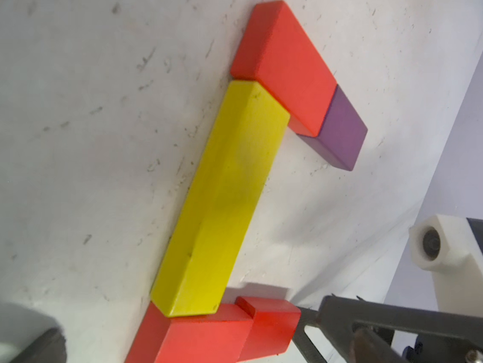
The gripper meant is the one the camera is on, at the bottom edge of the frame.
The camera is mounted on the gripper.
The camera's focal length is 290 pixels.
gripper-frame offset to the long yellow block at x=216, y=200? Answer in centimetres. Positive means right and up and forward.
[0.2, 3.3, 3.2]
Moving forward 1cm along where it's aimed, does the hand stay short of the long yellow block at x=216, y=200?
Yes
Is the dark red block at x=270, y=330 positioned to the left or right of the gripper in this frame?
right
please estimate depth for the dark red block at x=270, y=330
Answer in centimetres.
17.0
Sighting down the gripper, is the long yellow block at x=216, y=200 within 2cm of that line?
No
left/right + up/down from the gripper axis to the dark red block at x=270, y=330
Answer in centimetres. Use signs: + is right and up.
[3.5, -6.2]
